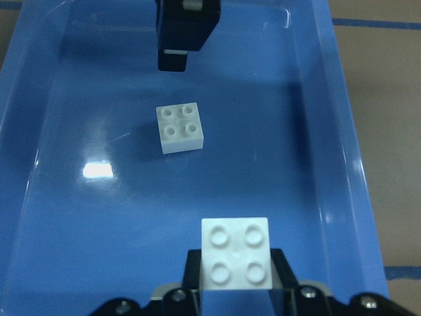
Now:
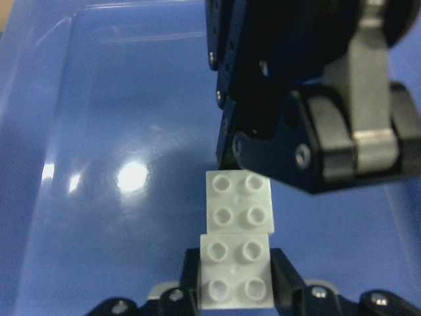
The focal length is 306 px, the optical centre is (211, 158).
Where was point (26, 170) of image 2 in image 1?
[36, 99]
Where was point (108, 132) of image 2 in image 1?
[96, 80]
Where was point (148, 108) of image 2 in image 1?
[125, 66]
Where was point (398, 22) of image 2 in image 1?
moved
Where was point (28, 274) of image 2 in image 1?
[35, 167]
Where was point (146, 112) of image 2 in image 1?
[123, 69]
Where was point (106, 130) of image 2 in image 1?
[94, 79]
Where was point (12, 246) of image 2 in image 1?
[25, 147]
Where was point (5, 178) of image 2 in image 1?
[23, 100]
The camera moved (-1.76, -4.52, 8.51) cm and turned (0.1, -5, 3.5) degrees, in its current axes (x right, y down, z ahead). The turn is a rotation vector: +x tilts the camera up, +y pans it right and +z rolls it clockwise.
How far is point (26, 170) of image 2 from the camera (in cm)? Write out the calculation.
Same point in image 1: (36, 99)
Lens distortion: small
Without the rotation = (36, 99) rotated by (-0.1, 5, -3.5) degrees = (67, 112)
Shift in y = 112 - 170 = -58 px
Pixels from centre = 112 - 158 = -46 px
Depth = (focal length * move down - pixels from centre * move ahead) / shift = (306 * (-4.52) - (-46) * 8.51) / (-58) = (-1383.12 - (-391.46)) / (-58) = -991.66 / (-58) = 17.1 cm
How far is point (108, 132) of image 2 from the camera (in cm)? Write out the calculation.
Same point in image 1: (96, 80)
Lens distortion: small
Without the rotation = (96, 80) rotated by (-0.1, 5, -3.5) degrees = (121, 89)
Shift in y = 89 - 132 = -43 px
Pixels from centre = 89 - 158 = -69 px
Depth = (focal length * move down - pixels from centre * move ahead) / shift = (306 * (-4.52) - (-69) * 8.51) / (-43) = (-1383.12 - (-587.19)) / (-43) = -795.93 / (-43) = 18.5 cm
